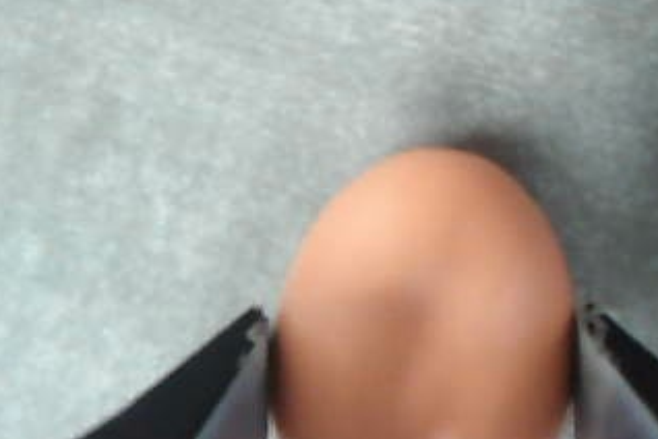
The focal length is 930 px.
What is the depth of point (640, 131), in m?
0.155
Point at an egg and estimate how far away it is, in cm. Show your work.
Location: (425, 330)
Opposite edges: (274, 363), (572, 363)
Size in pixels = 572 − 274 = 298 px
Real size ≈ 3.8 cm
Depth = focal length × real size / size in pixels = 930 × 3.8 / 298 = 11.9 cm
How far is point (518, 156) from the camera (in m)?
0.156
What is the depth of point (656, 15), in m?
0.157
